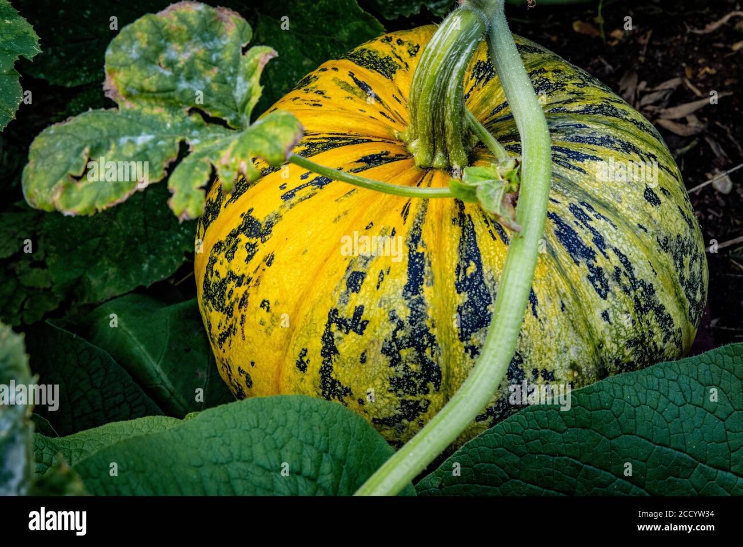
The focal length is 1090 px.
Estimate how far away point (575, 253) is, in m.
0.556
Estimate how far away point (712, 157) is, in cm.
80.2
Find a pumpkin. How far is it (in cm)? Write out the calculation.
Pixel: (444, 257)
Edge pixels: (195, 275), (693, 223)
Apparent size = sqrt((693 - 195)^2 + (275 - 223)^2) = 501 px
True size ≈ 26.0 cm
Distance = focal length * true size / apparent size = 1090 * 26.0 / 501 = 56.6 cm
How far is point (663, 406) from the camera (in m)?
0.530
